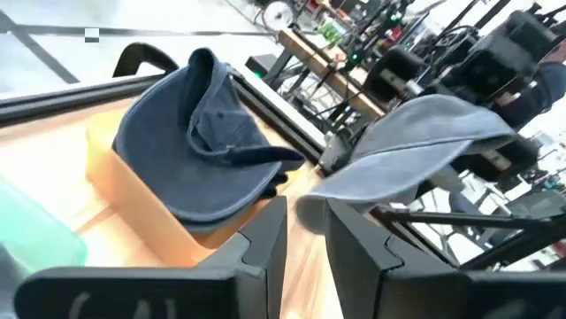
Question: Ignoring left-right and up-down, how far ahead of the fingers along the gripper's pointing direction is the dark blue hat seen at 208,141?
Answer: 26.0cm

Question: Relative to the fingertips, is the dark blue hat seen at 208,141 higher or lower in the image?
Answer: Higher

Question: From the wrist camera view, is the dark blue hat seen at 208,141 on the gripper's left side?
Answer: Yes

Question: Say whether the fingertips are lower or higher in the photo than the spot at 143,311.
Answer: Higher

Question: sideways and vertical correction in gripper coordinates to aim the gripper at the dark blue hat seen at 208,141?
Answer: Left by 11.0cm; down by 4.6cm

